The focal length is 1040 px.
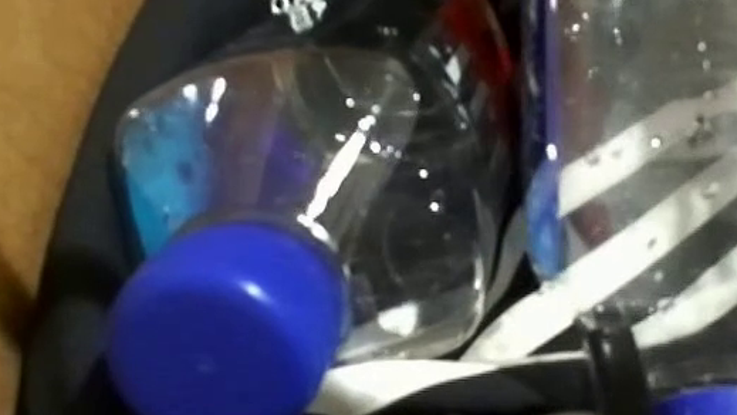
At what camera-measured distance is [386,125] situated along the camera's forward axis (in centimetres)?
19.0

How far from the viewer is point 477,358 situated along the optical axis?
185mm

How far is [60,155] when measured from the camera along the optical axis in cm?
20.9

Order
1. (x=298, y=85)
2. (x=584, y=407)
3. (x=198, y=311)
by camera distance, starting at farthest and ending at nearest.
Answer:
1. (x=298, y=85)
2. (x=584, y=407)
3. (x=198, y=311)

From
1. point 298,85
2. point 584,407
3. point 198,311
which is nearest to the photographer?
point 198,311

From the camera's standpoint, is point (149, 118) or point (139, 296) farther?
point (149, 118)

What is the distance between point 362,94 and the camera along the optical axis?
194mm

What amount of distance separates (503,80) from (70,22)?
8.8 cm

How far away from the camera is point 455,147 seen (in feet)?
0.63

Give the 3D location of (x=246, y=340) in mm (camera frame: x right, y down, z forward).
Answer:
(-16, 18, 145)

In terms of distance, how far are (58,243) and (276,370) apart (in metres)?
0.07

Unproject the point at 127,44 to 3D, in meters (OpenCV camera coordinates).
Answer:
(-0.049, -0.034, 0.237)

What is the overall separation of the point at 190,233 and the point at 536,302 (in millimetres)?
65

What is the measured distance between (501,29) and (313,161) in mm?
95

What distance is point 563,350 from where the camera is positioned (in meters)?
0.18

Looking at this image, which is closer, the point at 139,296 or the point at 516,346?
the point at 139,296

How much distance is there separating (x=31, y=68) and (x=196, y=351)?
78 millimetres

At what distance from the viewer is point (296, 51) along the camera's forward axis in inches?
8.08

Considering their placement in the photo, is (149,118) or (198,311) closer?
(198,311)

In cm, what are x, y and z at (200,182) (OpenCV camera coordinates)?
(-2.9, -0.4, 19.2)

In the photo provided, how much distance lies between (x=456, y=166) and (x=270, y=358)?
0.06 m

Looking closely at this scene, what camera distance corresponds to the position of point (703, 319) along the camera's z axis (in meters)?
0.15

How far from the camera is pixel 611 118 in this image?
0.533 feet
